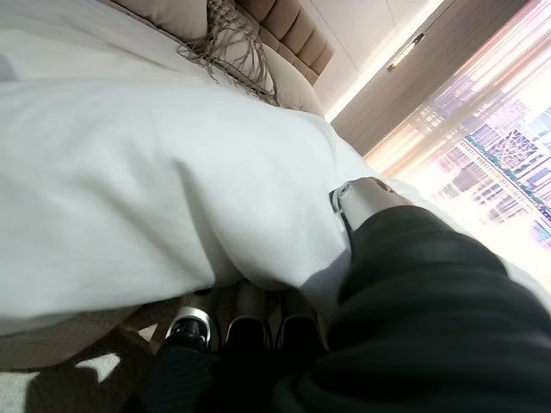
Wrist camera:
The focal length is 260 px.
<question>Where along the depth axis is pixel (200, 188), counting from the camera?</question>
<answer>That's 7.8 centimeters.</answer>
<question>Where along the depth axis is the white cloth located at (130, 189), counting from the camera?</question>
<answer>That's 7.5 centimeters.</answer>
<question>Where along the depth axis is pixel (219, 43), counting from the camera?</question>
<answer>That's 97.7 centimeters.</answer>
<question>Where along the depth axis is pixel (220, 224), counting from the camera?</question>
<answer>That's 7.9 centimeters.</answer>
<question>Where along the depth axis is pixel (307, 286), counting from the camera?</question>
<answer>That's 8.2 centimeters.</answer>
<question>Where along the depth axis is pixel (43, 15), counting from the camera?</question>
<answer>That's 45.4 centimeters.</answer>
